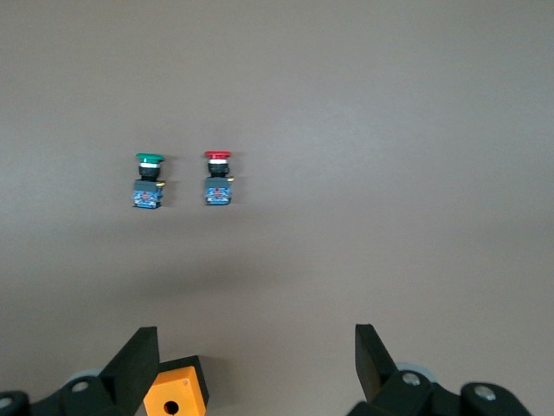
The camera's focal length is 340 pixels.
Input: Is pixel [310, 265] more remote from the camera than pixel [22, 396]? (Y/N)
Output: Y.
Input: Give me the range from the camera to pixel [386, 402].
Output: From where the picture was taken, pixel [386, 402] is about 0.093 m away.
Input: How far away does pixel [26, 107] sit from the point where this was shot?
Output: The picture puts pixel [26, 107] at a depth of 0.490 m.
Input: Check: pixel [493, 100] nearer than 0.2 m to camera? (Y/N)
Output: N.
